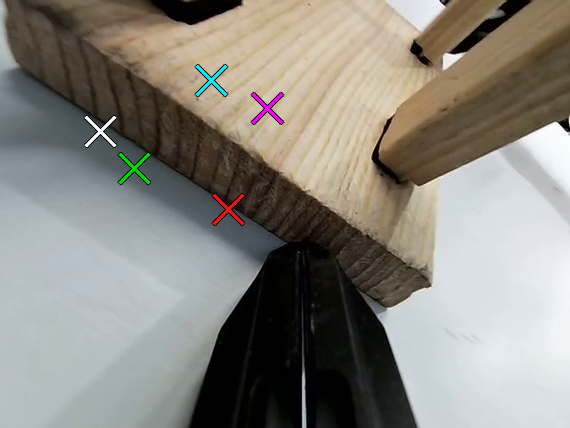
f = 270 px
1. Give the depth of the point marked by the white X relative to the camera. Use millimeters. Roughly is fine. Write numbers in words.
eighty-six millimetres
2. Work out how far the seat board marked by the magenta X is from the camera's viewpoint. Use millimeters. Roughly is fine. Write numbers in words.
eighty-five millimetres
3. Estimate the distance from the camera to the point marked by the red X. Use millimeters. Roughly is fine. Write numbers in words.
ninety-six millimetres
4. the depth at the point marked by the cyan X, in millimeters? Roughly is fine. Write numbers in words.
seventy-seven millimetres
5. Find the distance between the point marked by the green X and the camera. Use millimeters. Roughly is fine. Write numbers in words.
eighty-seven millimetres
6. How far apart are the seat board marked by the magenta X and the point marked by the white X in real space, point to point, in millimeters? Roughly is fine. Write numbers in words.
fifty-four millimetres
